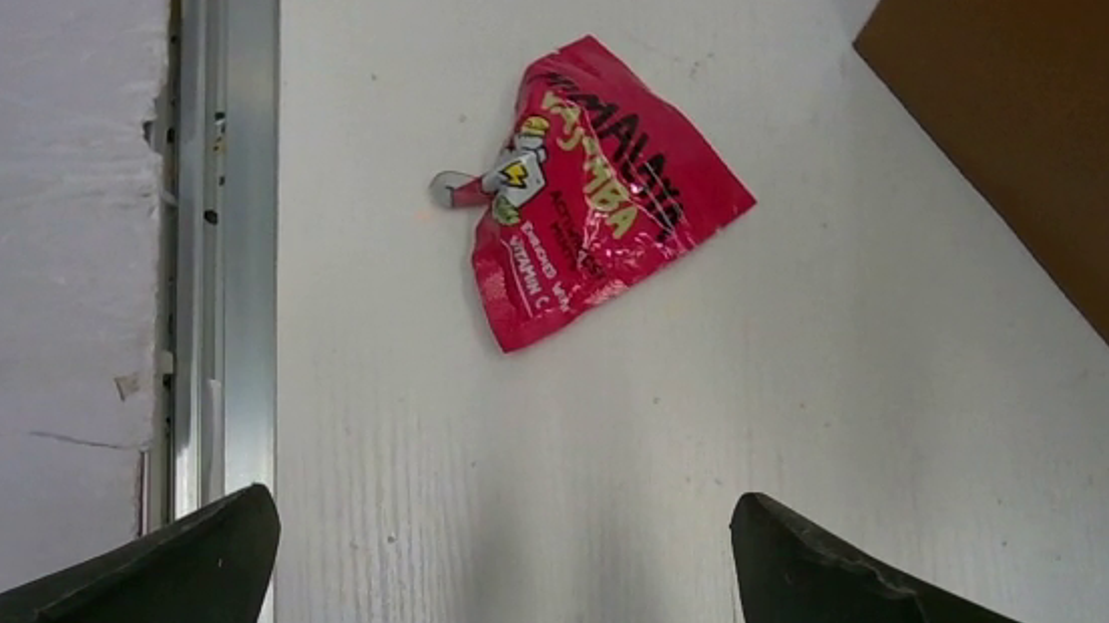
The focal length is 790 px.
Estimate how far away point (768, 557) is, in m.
0.130
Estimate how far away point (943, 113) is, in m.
0.266
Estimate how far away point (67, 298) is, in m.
0.286
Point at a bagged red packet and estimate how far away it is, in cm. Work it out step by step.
Pixel: (603, 189)
Edge pixels: (476, 237), (682, 116)
Size in pixels = √((682 − 476)² + (237 − 116)²) = 239 px
Actual size ≈ 8.6 cm
Depth = focal length × actual size ÷ size in pixels = 790 × 8.6 ÷ 239 = 28.4 cm
